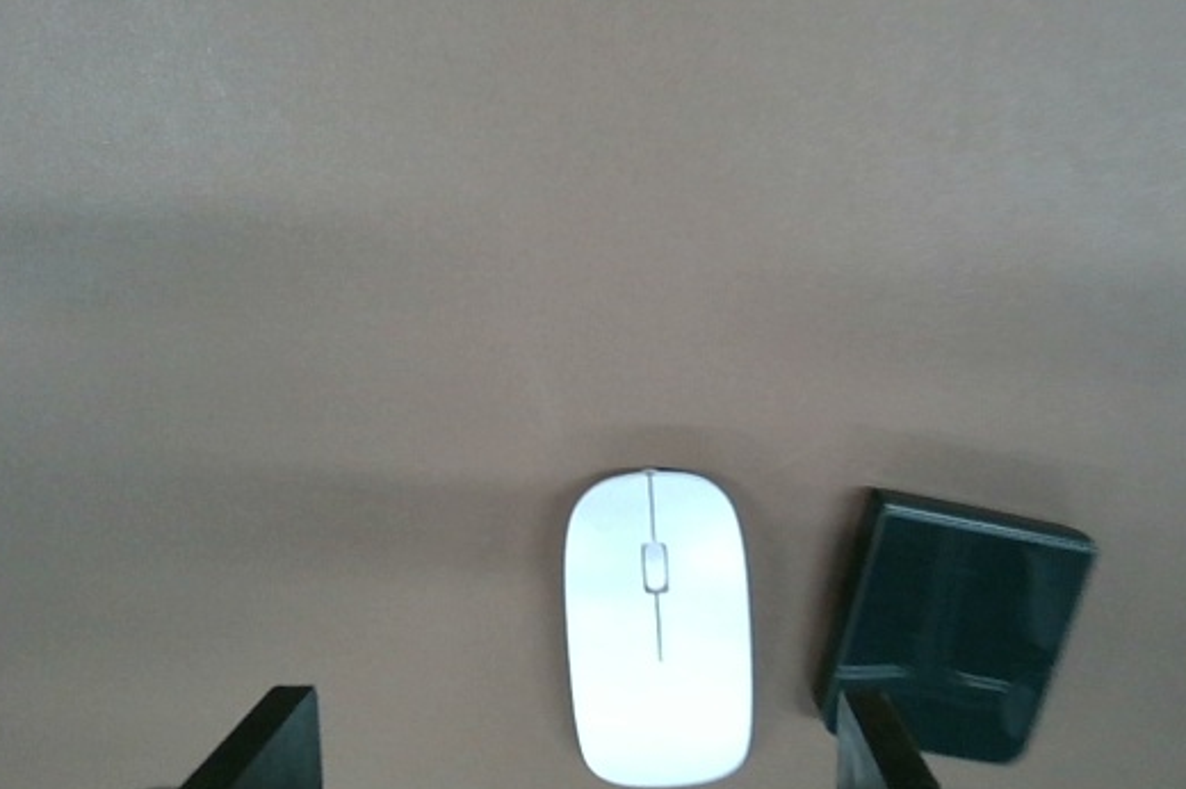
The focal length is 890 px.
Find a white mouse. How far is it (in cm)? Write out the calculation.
Position in the image: (660, 657)
Endpoints: (569, 633), (749, 623)
Span in pixels = √((749 - 569)² + (633 - 623)²) = 180 px
True span ≈ 5.5 cm
Distance = focal length × true span / span in pixels = 890 × 5.5 / 180 = 27.2 cm
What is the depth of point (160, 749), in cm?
30.7
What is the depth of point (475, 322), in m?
0.274
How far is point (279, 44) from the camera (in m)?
0.255
